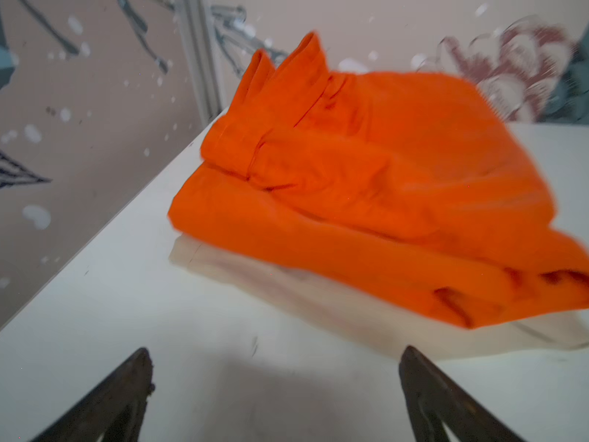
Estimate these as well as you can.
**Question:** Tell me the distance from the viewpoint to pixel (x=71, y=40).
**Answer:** 9.4 inches

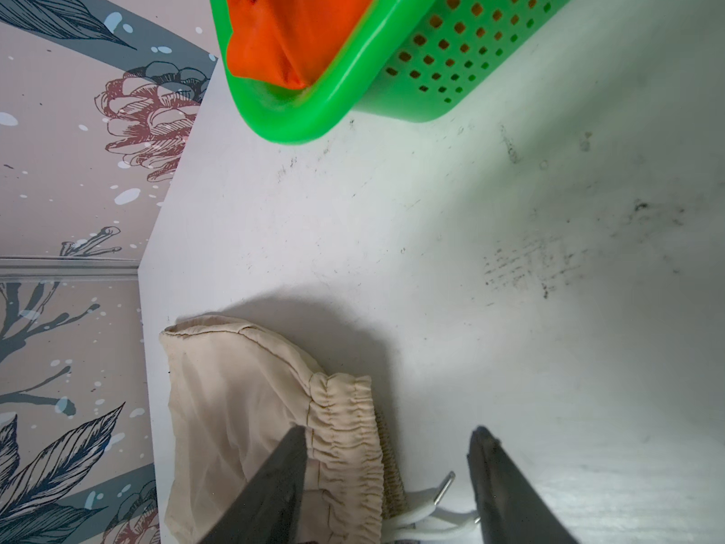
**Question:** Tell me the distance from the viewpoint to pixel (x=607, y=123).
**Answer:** 4.6 inches

